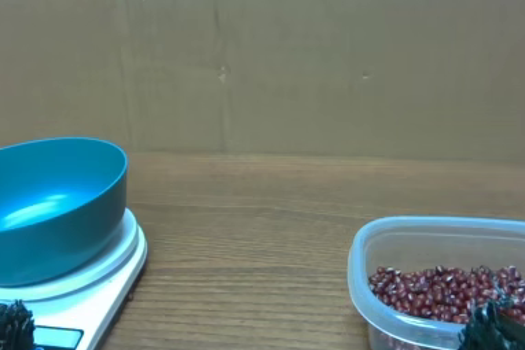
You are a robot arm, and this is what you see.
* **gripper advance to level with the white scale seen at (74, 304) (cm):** 19.4
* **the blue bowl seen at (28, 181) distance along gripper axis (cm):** 31.8
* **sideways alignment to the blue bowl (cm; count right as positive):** -21.9
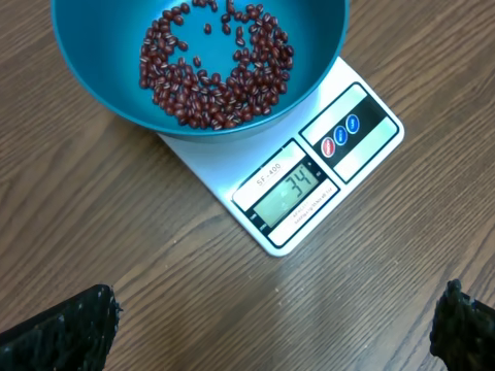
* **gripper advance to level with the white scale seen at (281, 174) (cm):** 16.4
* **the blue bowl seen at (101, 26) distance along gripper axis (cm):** 16.8
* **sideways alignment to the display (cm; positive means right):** +1.4
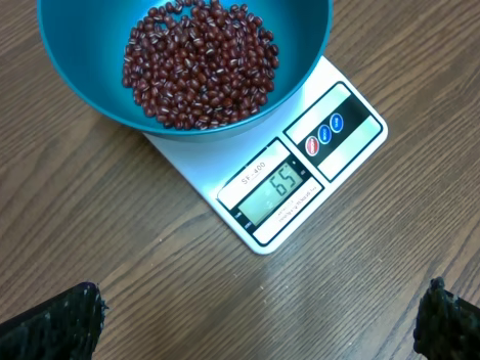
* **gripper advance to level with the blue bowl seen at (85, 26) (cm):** 16.6
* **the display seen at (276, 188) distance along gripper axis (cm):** 16.0
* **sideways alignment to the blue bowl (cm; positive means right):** -11.6
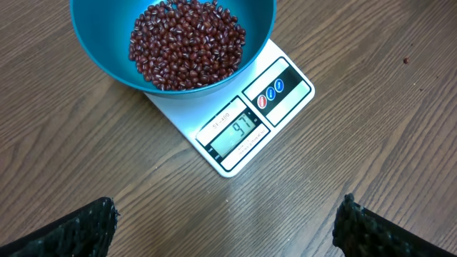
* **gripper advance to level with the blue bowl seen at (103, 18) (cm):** 16.6
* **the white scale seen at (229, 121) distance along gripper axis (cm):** 16.4
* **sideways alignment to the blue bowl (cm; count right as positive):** -11.6
